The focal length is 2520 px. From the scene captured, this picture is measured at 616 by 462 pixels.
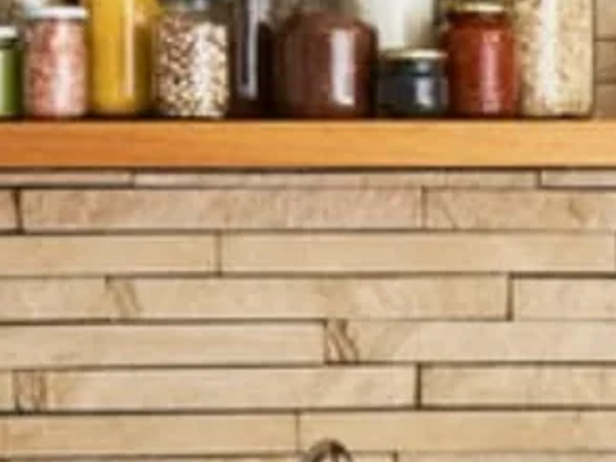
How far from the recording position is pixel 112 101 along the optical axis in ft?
8.43

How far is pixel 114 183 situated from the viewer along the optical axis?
8.98ft

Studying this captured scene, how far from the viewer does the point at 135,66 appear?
8.48 feet

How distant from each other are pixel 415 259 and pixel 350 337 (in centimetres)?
11

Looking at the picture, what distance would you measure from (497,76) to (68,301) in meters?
0.54

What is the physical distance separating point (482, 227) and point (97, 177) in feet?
1.38

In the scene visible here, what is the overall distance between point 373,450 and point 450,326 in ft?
0.52

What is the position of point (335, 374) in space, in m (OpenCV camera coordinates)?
(0.03, 0.16, 2.74)

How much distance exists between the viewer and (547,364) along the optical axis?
2739 mm

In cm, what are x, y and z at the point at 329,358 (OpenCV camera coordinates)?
(2, 14, 274)

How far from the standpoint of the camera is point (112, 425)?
2739 mm

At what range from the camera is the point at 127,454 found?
2740 millimetres

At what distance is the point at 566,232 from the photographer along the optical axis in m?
2.74

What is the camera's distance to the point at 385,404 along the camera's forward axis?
2739 millimetres

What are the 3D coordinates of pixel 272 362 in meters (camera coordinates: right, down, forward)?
(-0.04, 0.14, 2.74)

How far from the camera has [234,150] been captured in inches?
97.8

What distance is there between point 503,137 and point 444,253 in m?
0.27

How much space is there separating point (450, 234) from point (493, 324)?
11cm
